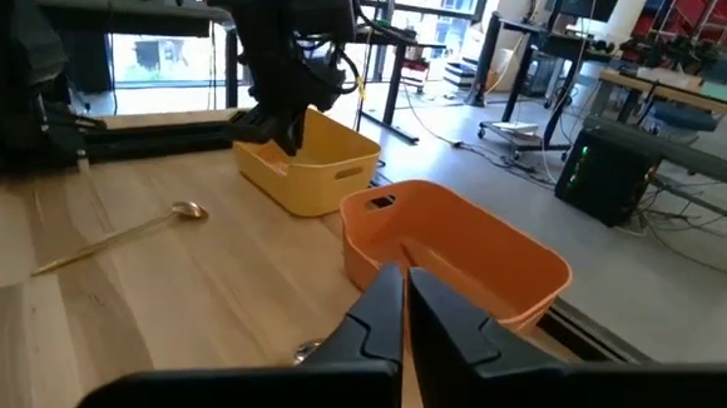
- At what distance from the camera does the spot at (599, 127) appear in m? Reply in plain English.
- It's about 2.63 m away.
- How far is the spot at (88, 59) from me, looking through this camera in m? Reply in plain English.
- The spot at (88, 59) sits about 2.88 m away.
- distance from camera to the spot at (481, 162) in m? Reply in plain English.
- It's roughly 3.18 m from the lens.
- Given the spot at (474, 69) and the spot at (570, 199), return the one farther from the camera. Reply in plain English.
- the spot at (474, 69)
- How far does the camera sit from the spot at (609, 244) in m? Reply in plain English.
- Looks like 2.36 m.
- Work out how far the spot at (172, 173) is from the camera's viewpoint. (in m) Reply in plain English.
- I'd estimate 0.56 m.
